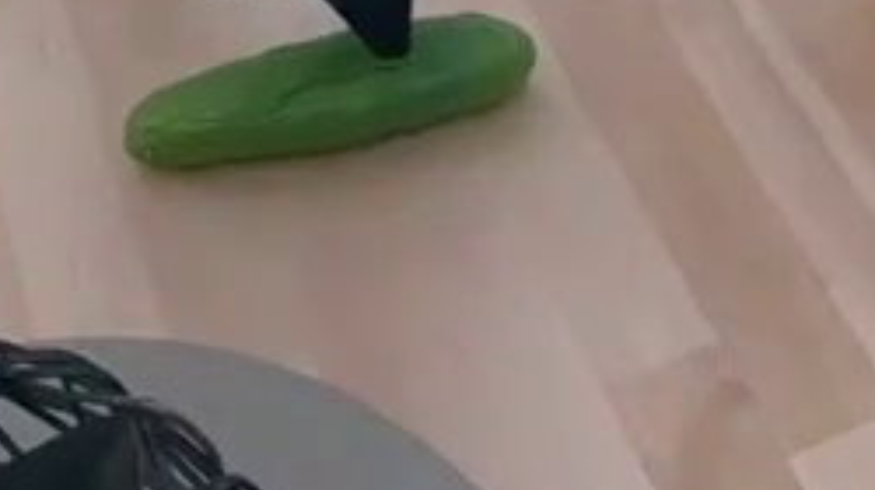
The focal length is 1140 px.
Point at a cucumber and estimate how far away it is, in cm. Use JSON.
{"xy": [306, 99], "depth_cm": 43.6}
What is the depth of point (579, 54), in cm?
47.9
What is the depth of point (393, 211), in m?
0.448
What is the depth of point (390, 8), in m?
0.373
